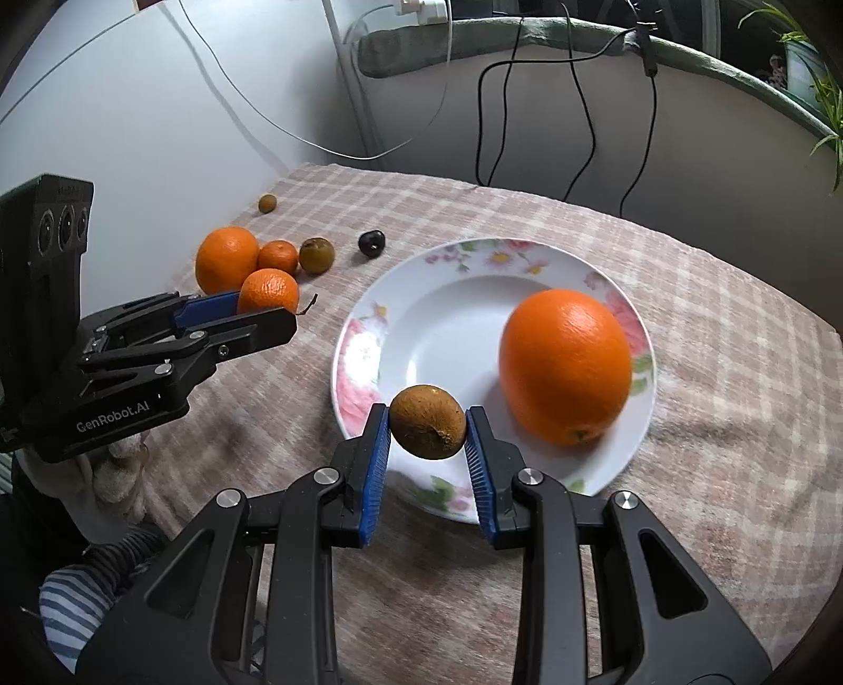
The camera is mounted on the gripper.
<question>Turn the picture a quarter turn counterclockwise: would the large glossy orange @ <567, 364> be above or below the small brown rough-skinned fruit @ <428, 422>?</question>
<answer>above</answer>
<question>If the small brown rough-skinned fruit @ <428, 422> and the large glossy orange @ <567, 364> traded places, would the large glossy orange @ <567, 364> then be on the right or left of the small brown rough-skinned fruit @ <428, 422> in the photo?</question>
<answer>left</answer>
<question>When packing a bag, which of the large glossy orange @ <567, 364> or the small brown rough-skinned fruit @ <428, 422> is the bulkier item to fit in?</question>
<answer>the large glossy orange</answer>
